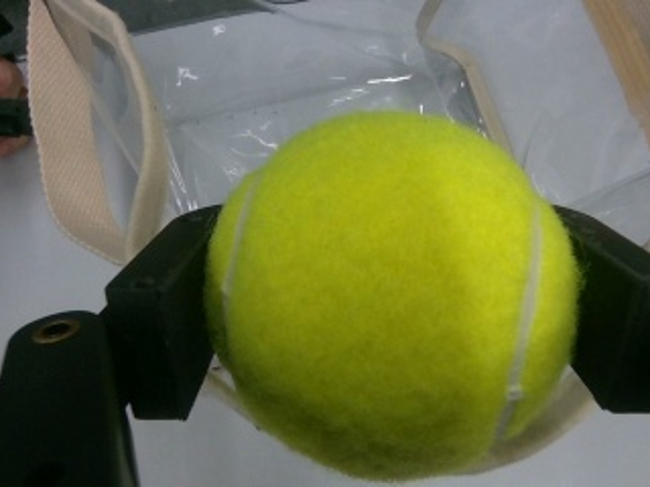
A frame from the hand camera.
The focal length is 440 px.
Estimate the distance between the camera and the surface at (360, 177). Use millimeters. -> 73 millimetres
depth from camera for the surface at (41, 299)
Use millimeters. -> 320 millimetres
depth check: the surface at (492, 78) beyond the surface at (502, 169)? Yes or no? -> Yes
For this image, determine the depth of the tennis ball @ (388, 295). Use millimeters. -> 65 millimetres
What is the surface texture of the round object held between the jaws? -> Its surface is fuzzy and felt-like, with pale curved seams.
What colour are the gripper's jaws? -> The gripper's jaws are black.
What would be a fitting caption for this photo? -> A gripper holds a tennis ball above a clear bag.
